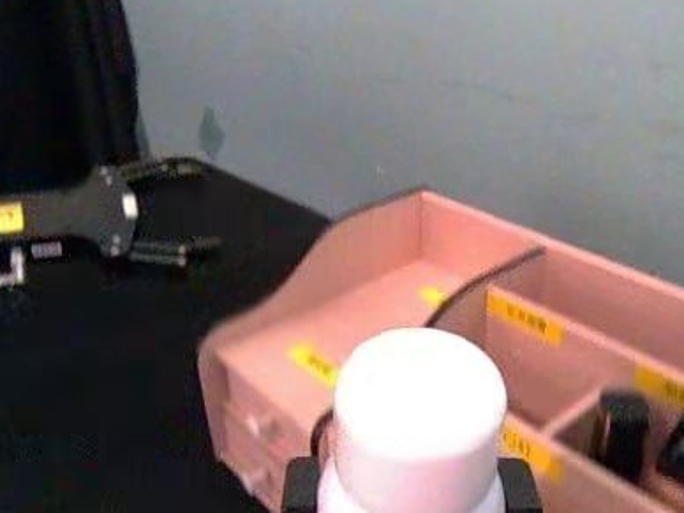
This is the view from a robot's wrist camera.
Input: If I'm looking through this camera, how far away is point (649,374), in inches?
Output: 12.4 in
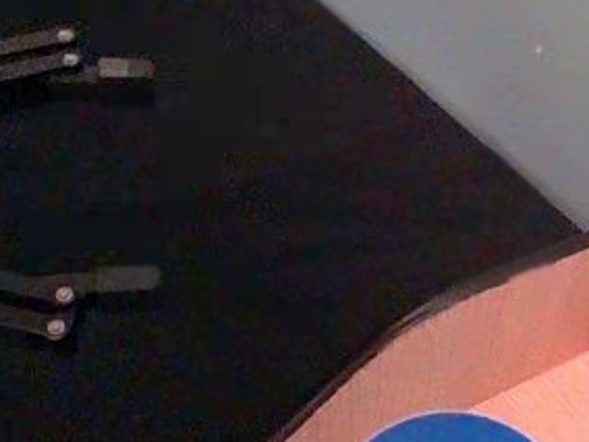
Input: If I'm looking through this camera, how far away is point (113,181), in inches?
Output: 18.7 in
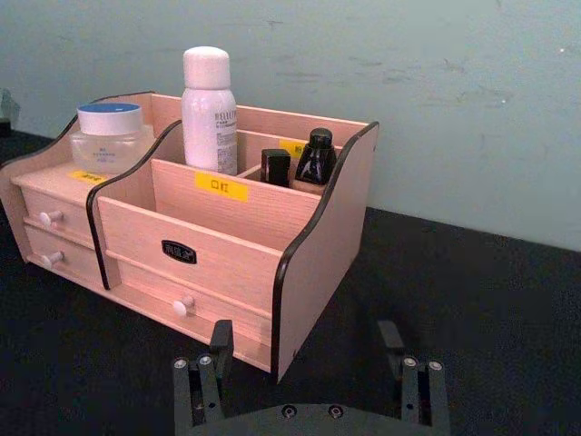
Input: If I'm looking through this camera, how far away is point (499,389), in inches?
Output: 9.6 in
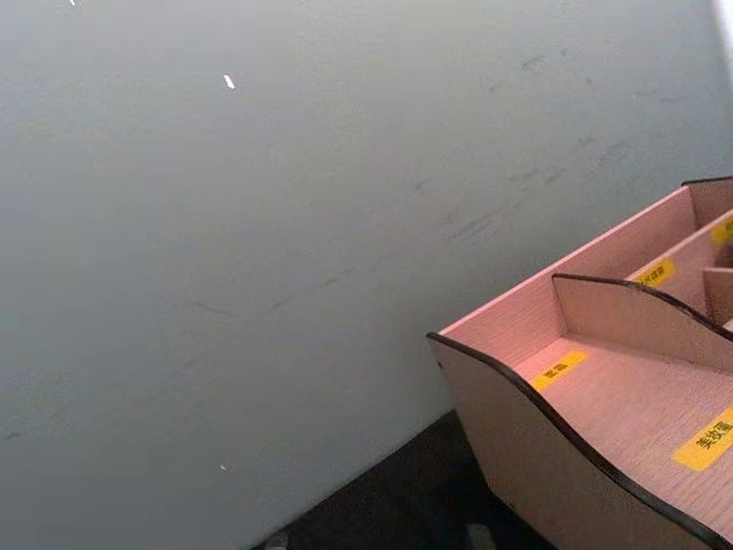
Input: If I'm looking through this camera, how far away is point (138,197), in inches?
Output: 12.9 in
